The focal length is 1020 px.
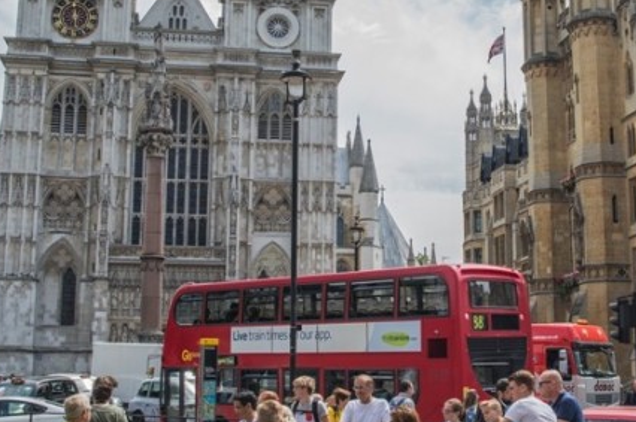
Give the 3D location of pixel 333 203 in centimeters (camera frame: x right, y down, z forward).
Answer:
(102, -48, 6361)

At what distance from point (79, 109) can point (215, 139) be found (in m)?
8.41

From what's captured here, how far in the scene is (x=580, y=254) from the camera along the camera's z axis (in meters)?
42.2

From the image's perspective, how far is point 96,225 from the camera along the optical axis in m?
61.4

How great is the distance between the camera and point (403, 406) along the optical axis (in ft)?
25.7

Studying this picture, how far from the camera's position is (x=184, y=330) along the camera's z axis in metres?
24.9

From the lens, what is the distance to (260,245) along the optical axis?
62666 millimetres

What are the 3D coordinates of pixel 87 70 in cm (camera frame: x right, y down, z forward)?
(-1403, -863, 6418)

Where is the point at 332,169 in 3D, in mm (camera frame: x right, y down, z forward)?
(931, -2625, 64070)

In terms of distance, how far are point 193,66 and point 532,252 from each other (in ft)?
89.3

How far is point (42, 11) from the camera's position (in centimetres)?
6422

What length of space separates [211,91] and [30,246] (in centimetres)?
1424

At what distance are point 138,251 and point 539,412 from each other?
179 feet

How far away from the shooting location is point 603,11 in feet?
135

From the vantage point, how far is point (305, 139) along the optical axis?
63.8 metres

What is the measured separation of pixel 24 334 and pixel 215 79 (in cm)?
1890

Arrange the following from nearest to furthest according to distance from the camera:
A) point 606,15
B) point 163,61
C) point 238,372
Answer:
point 238,372, point 606,15, point 163,61

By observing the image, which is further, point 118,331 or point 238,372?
point 118,331

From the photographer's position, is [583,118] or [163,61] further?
[163,61]

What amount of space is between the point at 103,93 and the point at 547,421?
5759 centimetres

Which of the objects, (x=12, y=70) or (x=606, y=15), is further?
(x=12, y=70)

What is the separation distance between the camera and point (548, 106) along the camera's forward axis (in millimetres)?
45442

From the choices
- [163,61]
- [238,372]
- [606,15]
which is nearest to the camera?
[238,372]
